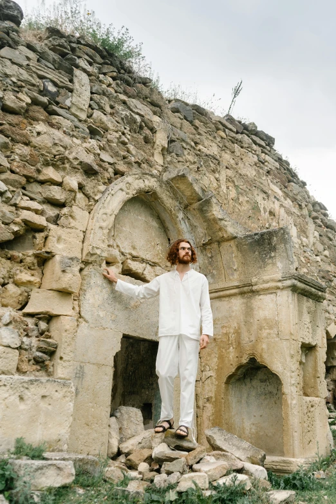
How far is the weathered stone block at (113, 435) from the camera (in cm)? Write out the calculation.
Edges: (113, 416), (112, 458)
True size ≈ 36.1 cm
Apparent size = √((113 - 112)² + (458 - 416)²) = 42 px
Focal length ≈ 450 px
Depth = focal length · true size / apparent size = 450 · 36.1 / 42 = 386.8 cm
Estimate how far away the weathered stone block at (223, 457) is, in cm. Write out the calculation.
Edges: (212, 451), (241, 470)
True size ≈ 26.7 cm
Apparent size = √((241 - 212)² + (470 - 451)²) = 35 px
Depth = focal length · true size / apparent size = 450 · 26.7 / 35 = 343.3 cm
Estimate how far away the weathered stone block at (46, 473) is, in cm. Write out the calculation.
Edges: (14, 470), (75, 472)
True size ≈ 33.3 cm
Apparent size = √((75 - 14)² + (472 - 470)²) = 61 px
Depth = focal length · true size / apparent size = 450 · 33.3 / 61 = 245.7 cm
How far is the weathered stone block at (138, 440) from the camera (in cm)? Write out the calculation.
Edges: (118, 447), (152, 437)
True size ≈ 29.6 cm
Apparent size = √((152 - 118)² + (447 - 437)²) = 35 px
Depth = focal length · true size / apparent size = 450 · 29.6 / 35 = 380.6 cm
